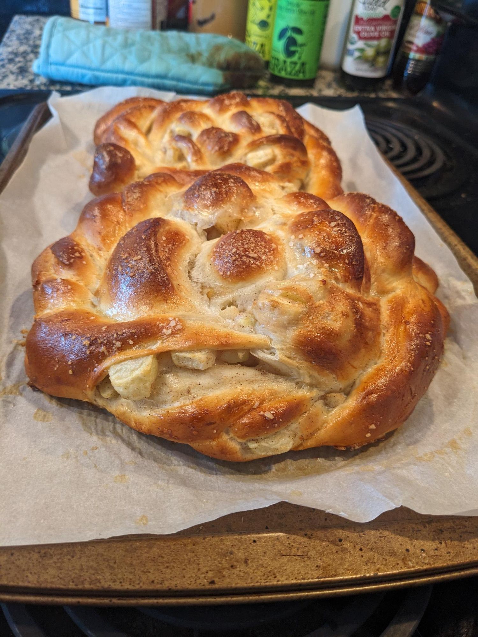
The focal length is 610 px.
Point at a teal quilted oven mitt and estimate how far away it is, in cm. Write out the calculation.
Position in the image: (146, 58)
Opposite edges: (40, 48), (262, 67)
Apparent size = √((262 - 40)² + (67 - 48)²) = 223 px
Physical size ≈ 24.9 cm
Depth = focal length × physical size / apparent size = 610 × 24.9 / 223 = 68.1 cm
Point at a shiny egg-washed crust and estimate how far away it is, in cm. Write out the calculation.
Position in the image: (239, 313)
Opposite edges: (35, 294), (443, 332)
Apparent size = √((443 - 35)² + (332 - 294)²) = 410 px
Physical size ≈ 25.5 cm
Depth = focal length × physical size / apparent size = 610 × 25.5 / 410 = 37.9 cm
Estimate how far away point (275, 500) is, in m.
0.351
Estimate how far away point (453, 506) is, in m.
0.355
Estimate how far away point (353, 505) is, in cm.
35.5
